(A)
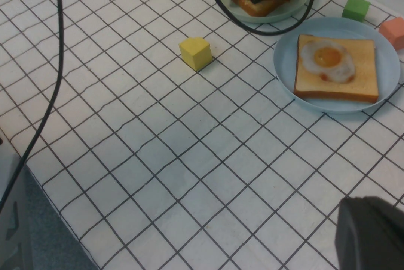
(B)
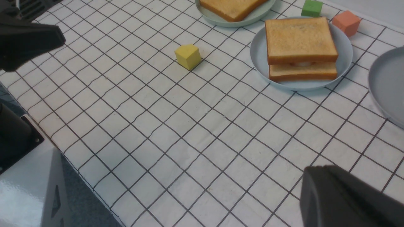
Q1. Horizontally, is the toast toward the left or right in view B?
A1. Right

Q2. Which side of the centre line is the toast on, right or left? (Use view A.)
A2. Right

